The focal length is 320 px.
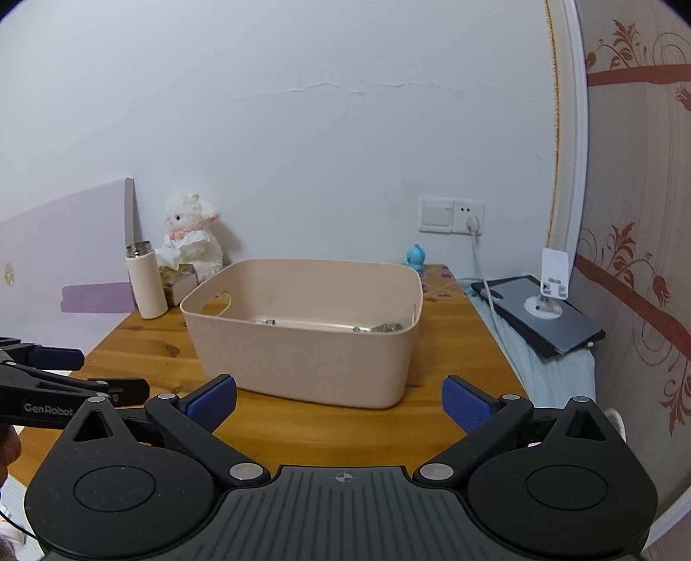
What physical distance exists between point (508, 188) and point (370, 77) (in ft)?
1.47

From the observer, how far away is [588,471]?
4.6cm

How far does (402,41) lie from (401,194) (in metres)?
0.40

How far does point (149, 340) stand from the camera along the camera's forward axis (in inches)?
20.47

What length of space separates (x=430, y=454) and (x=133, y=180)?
96.4 cm

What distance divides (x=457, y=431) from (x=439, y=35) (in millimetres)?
837

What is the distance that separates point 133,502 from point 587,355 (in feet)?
2.57

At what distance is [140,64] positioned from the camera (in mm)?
577

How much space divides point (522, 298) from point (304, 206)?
586mm

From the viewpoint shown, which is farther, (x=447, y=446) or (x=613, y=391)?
(x=613, y=391)

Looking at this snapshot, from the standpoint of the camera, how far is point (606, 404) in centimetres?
56.6

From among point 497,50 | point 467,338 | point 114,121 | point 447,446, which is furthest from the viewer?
point 114,121

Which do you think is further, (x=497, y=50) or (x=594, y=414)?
(x=497, y=50)

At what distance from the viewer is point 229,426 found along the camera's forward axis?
35.2cm

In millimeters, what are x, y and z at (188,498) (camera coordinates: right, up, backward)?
(-28, -35, -46)

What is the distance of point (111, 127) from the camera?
657mm

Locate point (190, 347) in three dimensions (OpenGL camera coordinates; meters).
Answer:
(-0.258, -0.075, -0.502)

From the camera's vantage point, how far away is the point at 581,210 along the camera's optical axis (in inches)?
26.63

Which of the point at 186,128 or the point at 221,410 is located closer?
the point at 221,410

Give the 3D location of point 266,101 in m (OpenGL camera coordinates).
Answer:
(-0.183, 0.487, -0.655)

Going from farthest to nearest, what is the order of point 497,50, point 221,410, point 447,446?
point 497,50 > point 447,446 > point 221,410

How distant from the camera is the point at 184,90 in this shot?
62.9cm

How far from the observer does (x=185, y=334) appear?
1.766ft
